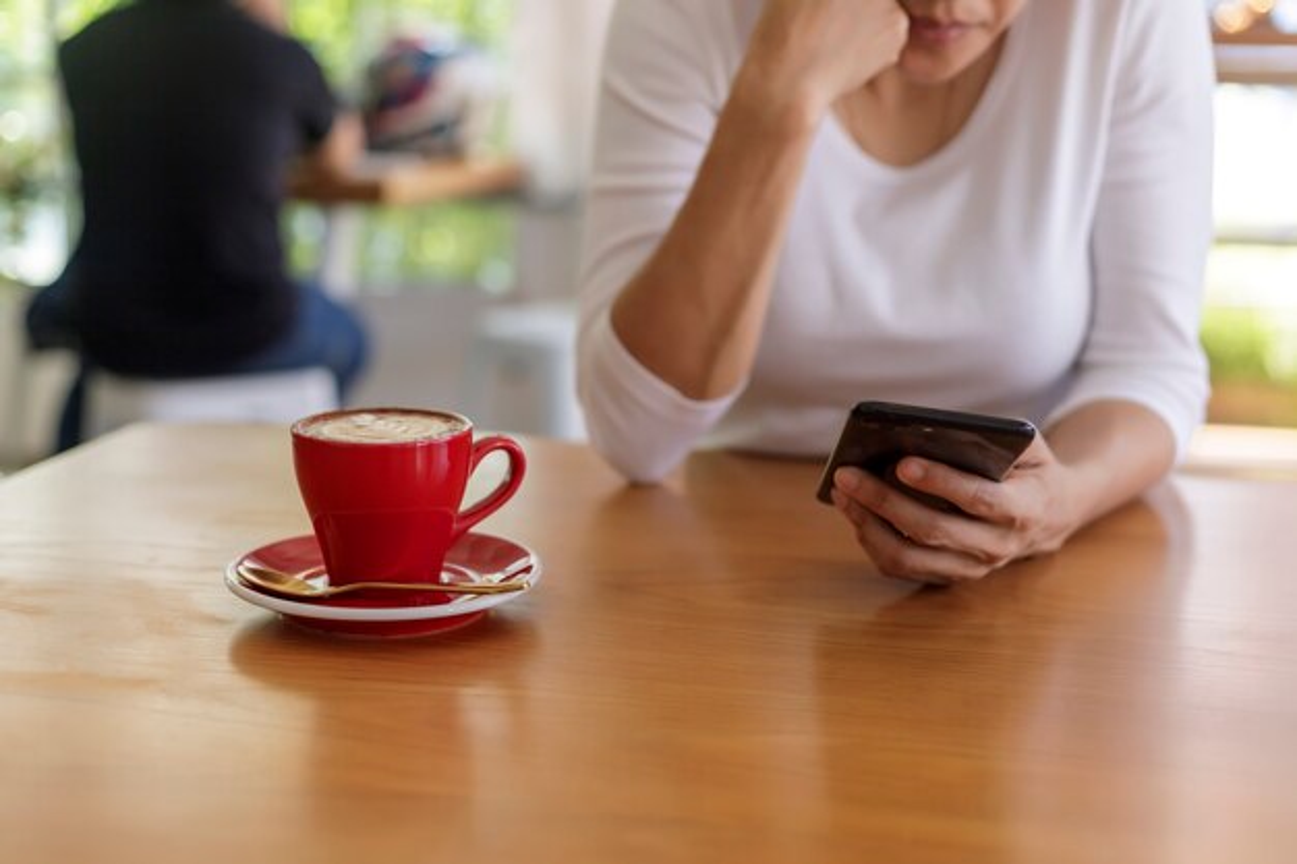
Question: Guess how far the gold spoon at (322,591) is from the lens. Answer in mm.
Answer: approx. 1314mm

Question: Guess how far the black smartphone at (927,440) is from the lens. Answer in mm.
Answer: approx. 1381mm

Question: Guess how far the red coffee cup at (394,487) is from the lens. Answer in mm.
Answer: approx. 1300mm

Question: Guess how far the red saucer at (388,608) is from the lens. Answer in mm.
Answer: approx. 1301mm

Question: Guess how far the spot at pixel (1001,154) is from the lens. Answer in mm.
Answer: approx. 1798mm

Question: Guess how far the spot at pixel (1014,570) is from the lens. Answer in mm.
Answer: approx. 1472mm

